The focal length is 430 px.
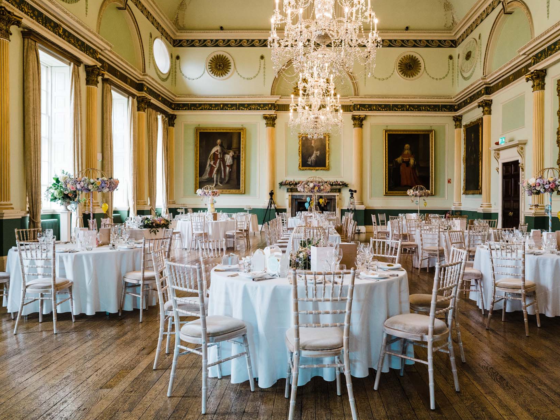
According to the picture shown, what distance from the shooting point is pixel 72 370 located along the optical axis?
12.4ft

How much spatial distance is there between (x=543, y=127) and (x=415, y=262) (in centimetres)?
448

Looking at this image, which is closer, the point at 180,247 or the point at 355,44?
the point at 355,44

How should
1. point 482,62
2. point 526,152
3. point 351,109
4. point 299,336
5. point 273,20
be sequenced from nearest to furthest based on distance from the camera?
1. point 299,336
2. point 273,20
3. point 526,152
4. point 482,62
5. point 351,109

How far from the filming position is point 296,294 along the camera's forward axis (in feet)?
9.12

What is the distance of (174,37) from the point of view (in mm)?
15997

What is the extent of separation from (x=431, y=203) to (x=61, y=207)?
12076 millimetres

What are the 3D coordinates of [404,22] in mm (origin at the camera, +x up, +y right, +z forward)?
(6842, 4551, 15428)

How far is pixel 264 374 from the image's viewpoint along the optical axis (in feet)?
10.9

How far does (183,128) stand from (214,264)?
357 inches

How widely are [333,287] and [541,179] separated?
4851 mm

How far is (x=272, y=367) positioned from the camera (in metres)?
3.36

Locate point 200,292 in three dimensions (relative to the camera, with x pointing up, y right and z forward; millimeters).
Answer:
(-572, -545, 3040)

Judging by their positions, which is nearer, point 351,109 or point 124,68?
point 124,68

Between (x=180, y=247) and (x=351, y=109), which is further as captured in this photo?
(x=351, y=109)

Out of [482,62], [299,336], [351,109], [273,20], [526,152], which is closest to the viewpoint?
[299,336]

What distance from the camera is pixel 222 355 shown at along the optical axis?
11.8 ft

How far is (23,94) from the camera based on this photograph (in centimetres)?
814

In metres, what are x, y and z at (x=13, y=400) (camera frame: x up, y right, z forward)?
(-1.38, -1.92, 3.26)

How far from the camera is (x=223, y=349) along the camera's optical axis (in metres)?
3.59

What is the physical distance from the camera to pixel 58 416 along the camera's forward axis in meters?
3.04

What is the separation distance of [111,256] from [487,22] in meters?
12.5

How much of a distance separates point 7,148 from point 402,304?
719 cm
